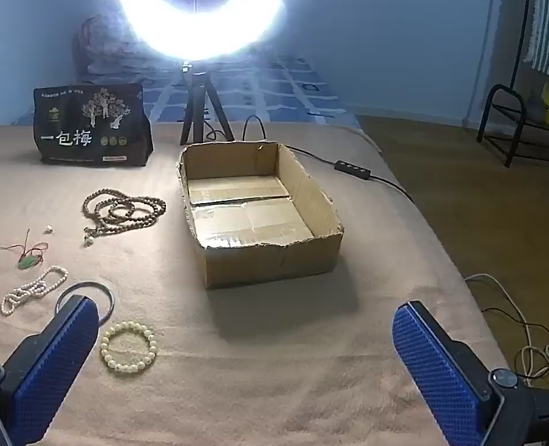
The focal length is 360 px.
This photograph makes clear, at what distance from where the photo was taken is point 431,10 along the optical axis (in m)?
1.63

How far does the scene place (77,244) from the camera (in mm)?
431

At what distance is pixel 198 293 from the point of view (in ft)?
1.30

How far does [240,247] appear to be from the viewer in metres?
0.36

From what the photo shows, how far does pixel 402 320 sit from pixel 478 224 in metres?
1.30

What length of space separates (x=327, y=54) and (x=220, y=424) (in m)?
1.88

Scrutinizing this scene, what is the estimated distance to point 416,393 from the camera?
0.31m

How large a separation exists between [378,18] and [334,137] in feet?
4.34

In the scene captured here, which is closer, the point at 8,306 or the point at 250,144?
the point at 8,306

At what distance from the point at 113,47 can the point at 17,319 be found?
121.2cm

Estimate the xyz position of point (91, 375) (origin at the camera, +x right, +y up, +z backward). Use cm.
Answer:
(-17.3, -15.2, -29.0)

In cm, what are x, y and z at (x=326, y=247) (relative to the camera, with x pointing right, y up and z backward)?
(6.0, -2.9, -40.6)

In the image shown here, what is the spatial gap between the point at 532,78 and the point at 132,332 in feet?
8.03

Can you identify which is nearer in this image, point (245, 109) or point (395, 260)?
point (395, 260)

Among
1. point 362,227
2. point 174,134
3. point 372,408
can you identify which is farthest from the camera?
point 174,134

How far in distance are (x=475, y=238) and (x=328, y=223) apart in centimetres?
91.8

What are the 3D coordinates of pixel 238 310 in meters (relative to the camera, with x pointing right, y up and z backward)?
(-0.038, -0.096, -0.383)

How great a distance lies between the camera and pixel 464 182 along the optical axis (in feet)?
4.74

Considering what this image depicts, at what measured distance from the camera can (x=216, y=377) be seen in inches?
12.32

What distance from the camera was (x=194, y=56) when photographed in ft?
1.84

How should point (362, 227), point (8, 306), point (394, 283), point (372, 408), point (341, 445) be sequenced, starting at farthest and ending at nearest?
point (362, 227) → point (394, 283) → point (8, 306) → point (372, 408) → point (341, 445)

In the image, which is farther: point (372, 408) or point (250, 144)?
point (250, 144)

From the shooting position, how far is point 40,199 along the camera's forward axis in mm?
503
